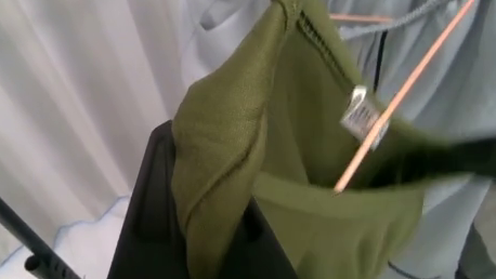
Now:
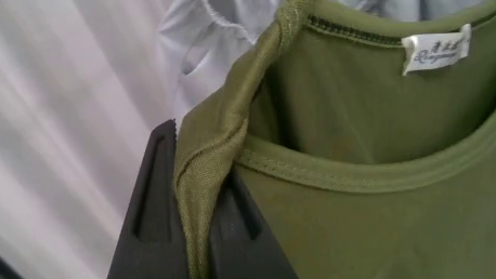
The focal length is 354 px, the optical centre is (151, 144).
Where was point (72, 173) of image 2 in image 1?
[62, 89]
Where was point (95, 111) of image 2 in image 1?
[95, 29]
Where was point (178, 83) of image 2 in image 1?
[193, 34]
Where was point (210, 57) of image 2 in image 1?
[237, 18]
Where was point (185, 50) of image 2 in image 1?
[210, 1]
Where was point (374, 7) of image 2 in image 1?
[424, 15]
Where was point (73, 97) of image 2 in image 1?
[73, 10]
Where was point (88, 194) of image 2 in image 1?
[75, 111]
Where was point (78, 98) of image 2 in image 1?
[79, 12]
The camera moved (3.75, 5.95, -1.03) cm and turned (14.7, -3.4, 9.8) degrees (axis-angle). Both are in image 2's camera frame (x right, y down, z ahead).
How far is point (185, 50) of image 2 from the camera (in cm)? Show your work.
Same point in image 1: (210, 1)
Lens distortion: small
Corrected for the turn = (210, 1) rotated by (-14.7, 3.4, -9.8) degrees = (211, 88)
Shift in y = 88 - 50 = 38 px
Pixels from centre = 88 - 144 = -56 px
Depth = (focal length · move down - pixels from centre · move ahead) / shift = (354 · 5.95 - (-56) · (-1.03)) / 38 = (2106.3 - 57.68) / 38 = 2048.62 / 38 = 53.9 cm
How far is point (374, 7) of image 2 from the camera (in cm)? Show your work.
Same point in image 1: (424, 15)
Lens distortion: small
Corrected for the turn = (424, 15) rotated by (-14.7, 3.4, -9.8) degrees = (419, 63)
Shift in y = 63 - 7 = 56 px
Pixels from centre = 63 - 144 = -81 px
Depth = (focal length · move down - pixels from centre · move ahead) / shift = (354 · 5.95 - (-81) · (-1.03)) / 56 = (2106.3 - 83.43) / 56 = 2022.87 / 56 = 36.1 cm
